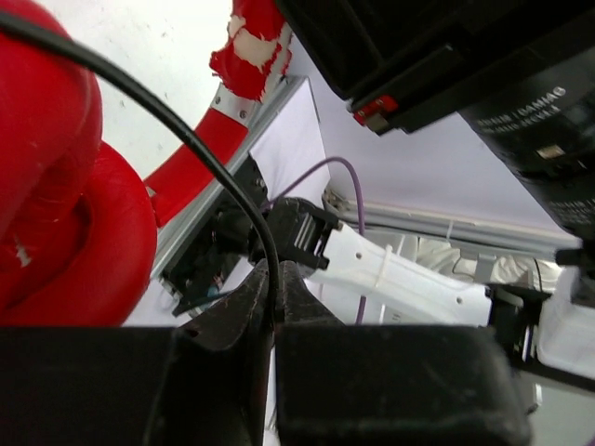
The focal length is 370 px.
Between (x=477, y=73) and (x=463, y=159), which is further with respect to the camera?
(x=463, y=159)

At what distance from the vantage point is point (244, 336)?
72 mm

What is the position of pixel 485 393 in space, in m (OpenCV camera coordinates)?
(0.017, 0.014, 0.031)

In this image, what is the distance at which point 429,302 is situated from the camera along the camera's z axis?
385 millimetres

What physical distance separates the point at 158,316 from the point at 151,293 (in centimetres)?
3.4

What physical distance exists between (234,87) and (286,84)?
1.476ft

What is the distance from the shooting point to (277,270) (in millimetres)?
123

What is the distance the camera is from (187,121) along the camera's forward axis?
1.287ft

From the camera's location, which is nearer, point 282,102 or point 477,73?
point 477,73

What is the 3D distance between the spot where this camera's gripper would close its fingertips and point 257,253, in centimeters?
25.5

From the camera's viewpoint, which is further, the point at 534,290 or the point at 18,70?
the point at 534,290

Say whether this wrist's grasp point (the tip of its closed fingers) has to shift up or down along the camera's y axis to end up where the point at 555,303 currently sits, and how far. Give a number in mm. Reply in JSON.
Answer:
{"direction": "down", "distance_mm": 47}

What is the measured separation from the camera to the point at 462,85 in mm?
119

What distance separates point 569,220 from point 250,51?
165 millimetres

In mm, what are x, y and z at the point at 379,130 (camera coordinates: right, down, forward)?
(37, -39, 149)

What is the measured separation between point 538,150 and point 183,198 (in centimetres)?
14.7

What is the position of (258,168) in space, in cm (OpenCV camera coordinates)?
(-4.5, -8.2, 51.7)

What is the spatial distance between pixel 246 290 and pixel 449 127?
54.2 cm

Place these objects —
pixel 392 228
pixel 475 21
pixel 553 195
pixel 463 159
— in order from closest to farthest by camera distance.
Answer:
pixel 475 21 < pixel 553 195 < pixel 463 159 < pixel 392 228

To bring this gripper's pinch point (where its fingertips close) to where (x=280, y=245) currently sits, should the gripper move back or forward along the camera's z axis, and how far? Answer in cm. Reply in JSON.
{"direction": "forward", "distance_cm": 22.7}

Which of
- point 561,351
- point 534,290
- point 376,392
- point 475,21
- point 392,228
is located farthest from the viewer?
point 392,228

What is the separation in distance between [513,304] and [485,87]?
1.136ft

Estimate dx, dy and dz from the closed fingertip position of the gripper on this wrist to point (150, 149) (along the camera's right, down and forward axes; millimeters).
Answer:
(-132, -93, 207)

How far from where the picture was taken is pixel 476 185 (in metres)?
0.616

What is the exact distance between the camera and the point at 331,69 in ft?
0.483

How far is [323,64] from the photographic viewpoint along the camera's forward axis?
0.484ft

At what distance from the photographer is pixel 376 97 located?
0.141m
